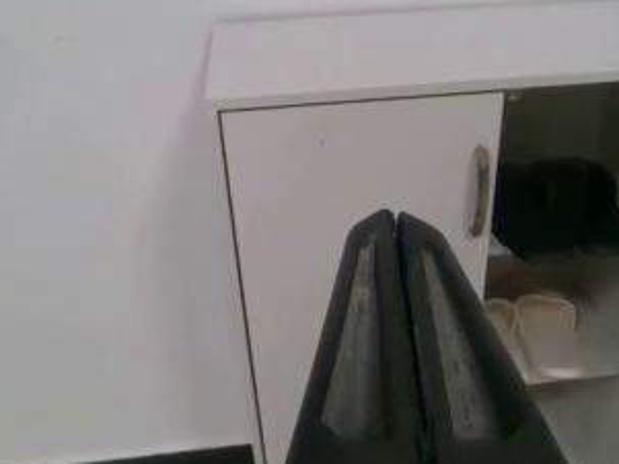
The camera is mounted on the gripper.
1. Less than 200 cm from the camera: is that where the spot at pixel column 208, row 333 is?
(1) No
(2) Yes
(2)
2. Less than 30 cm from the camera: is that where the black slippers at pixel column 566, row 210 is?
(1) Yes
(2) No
(2)
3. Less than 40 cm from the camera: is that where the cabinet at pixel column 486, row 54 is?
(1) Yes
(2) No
(2)
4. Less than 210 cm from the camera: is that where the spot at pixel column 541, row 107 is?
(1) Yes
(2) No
(1)
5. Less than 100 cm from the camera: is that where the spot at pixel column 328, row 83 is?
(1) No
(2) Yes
(2)
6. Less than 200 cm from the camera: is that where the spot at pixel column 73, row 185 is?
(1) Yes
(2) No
(1)
